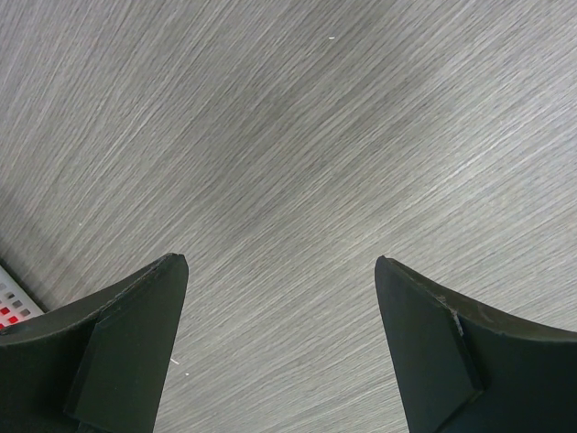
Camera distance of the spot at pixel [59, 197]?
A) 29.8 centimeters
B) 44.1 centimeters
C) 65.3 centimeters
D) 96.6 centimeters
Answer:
A
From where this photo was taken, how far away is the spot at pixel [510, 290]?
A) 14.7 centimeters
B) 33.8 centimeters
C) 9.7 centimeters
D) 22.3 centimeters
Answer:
D
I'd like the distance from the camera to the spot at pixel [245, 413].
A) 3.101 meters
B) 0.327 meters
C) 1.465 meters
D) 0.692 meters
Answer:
B
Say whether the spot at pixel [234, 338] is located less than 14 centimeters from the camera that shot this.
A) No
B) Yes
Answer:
A
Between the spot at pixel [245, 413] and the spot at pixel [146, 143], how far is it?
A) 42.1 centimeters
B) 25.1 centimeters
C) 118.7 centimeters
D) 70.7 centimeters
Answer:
B
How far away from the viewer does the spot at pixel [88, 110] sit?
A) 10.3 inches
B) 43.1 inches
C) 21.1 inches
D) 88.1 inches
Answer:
A
